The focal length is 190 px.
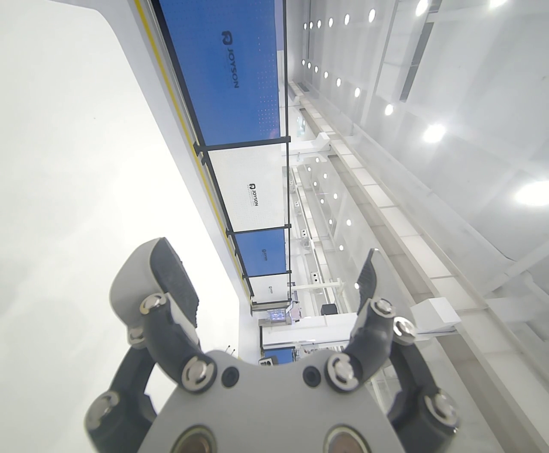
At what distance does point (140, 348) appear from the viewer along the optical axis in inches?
3.06

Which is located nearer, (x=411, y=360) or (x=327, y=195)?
(x=411, y=360)

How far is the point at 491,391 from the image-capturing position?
2294mm

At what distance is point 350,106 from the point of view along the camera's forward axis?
4.98 metres

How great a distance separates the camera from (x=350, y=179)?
493.8 cm

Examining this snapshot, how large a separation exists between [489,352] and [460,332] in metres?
0.28

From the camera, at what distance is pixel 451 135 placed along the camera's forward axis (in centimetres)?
286.6

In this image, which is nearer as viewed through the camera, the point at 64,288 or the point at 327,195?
the point at 64,288

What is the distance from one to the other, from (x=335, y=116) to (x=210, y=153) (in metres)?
5.46

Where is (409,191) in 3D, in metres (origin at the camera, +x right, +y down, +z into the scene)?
(2.699, -0.701, 3.617)

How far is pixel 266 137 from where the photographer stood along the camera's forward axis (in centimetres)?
154.4

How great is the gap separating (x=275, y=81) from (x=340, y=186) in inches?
168.09

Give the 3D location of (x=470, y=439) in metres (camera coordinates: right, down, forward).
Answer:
(2.511, 2.594, 2.349)

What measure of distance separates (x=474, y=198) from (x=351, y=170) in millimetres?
2308

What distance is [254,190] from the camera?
1.69 m

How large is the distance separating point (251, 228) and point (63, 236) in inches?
69.35

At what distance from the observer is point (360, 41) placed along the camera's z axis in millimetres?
4352

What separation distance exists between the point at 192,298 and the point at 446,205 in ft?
13.61

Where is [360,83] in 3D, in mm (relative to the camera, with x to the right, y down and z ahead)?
(2195, -3420, 4514)

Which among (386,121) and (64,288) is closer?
(64,288)

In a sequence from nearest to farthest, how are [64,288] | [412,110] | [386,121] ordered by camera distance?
1. [64,288]
2. [412,110]
3. [386,121]

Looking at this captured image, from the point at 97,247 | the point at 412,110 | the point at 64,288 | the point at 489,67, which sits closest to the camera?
the point at 64,288

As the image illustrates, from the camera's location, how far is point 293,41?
6.23m
